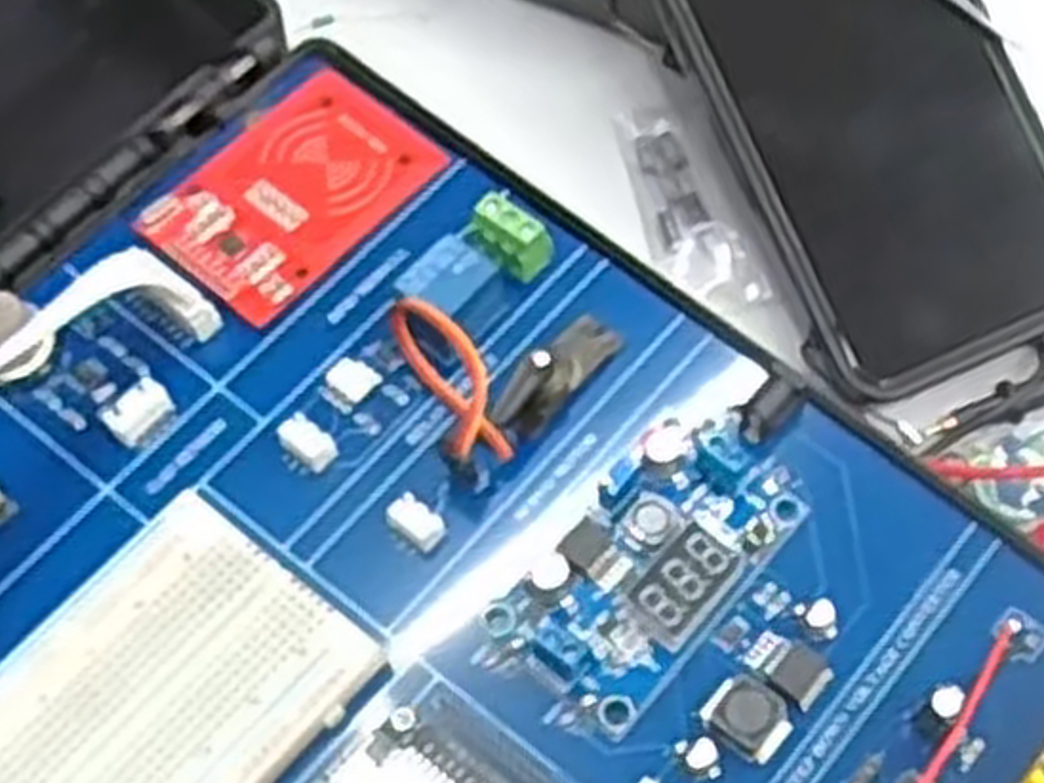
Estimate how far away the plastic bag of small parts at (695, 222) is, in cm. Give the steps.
Edge pixels: (620, 120), (735, 311)
True size: about 5.9 cm
Size in the image = sqrt((735 - 620)^2 + (311 - 120)^2) = 223 px
Focal length: about 1470 px
Distance = focal length * true size / size in the image = 1470 * 5.9 / 223 = 38.9 cm
